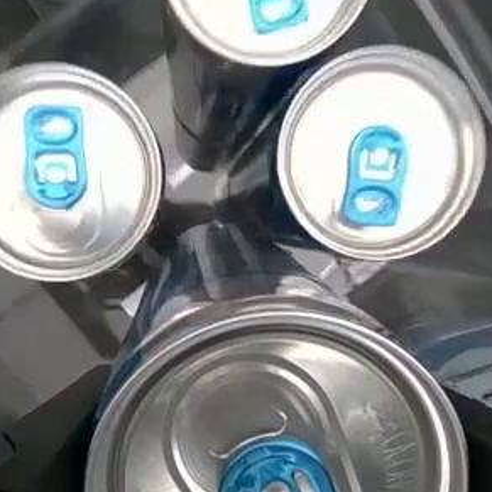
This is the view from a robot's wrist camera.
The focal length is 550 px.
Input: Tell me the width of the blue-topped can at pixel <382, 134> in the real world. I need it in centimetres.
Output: roughly 5.1 cm
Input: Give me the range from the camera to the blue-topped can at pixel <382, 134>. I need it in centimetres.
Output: 13.5 cm.
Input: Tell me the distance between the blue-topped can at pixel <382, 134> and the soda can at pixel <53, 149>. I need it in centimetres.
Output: Best guess: 8.1 cm.
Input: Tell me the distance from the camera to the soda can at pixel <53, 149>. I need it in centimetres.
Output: 13.4 cm.
